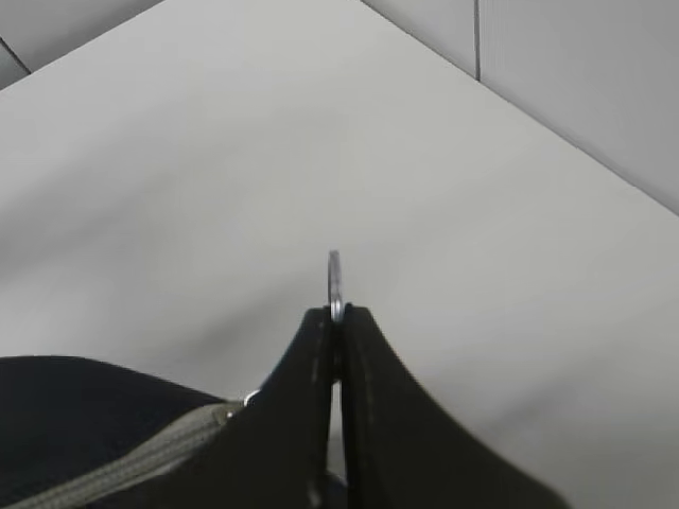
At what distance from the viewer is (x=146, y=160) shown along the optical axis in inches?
19.60

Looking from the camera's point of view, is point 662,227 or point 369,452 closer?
point 369,452

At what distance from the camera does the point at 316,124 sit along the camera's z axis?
1.538 feet

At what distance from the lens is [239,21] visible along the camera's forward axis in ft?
2.002

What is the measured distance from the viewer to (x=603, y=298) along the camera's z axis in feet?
1.015

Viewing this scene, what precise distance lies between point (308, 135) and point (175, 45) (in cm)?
26.1

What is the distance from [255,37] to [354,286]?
0.356 metres

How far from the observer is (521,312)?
1.035ft

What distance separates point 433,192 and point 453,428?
326 millimetres

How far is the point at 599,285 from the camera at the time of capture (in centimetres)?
31.5

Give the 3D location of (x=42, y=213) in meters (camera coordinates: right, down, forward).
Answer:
(-0.278, -0.020, 0.488)

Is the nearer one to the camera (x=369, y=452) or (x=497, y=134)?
(x=369, y=452)

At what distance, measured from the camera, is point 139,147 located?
0.513 metres

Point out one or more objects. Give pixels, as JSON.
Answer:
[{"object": "zipper ring", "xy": [336, 280]}]

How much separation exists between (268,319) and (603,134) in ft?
0.864

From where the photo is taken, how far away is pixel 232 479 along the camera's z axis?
0.198 feet

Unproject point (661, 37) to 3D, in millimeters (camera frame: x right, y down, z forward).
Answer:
(173, -107, 284)
